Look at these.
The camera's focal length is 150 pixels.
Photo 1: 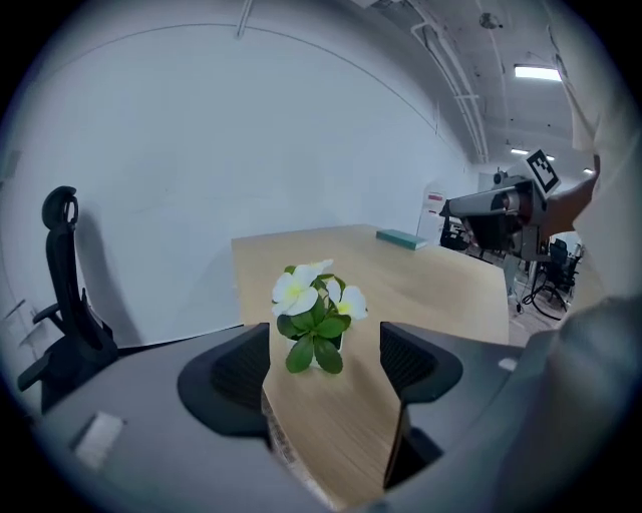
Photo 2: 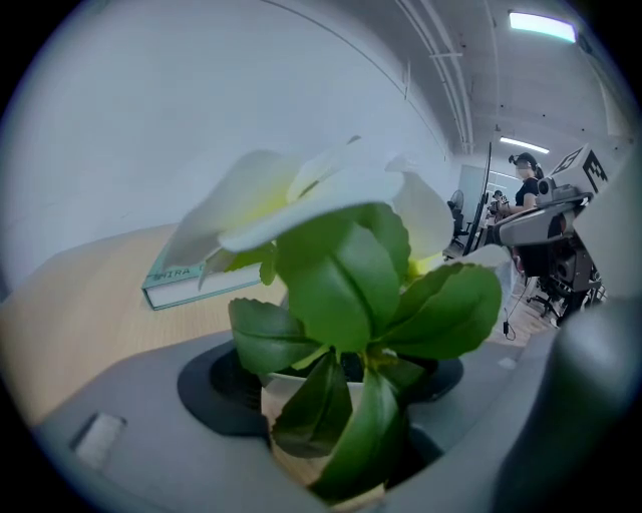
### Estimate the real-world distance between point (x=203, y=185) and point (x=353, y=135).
around 38.6 inches

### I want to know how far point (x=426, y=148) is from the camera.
around 66.2 inches

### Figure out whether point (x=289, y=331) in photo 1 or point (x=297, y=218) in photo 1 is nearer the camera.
point (x=289, y=331) in photo 1

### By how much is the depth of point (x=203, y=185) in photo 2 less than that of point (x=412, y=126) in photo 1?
27.6 inches

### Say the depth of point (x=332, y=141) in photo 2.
around 32.3 inches

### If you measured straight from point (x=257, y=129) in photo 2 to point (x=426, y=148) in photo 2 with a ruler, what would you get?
around 93.0 inches

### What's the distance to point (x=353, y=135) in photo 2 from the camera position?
around 35.0 inches

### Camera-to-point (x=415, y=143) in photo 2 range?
around 56.9 inches

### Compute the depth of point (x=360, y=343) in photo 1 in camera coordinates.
around 8.8 inches

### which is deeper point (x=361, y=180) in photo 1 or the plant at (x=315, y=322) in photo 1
point (x=361, y=180) in photo 1

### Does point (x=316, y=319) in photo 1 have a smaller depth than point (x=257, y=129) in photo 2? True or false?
true

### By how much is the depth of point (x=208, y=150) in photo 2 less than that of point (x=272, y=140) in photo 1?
8.5 inches

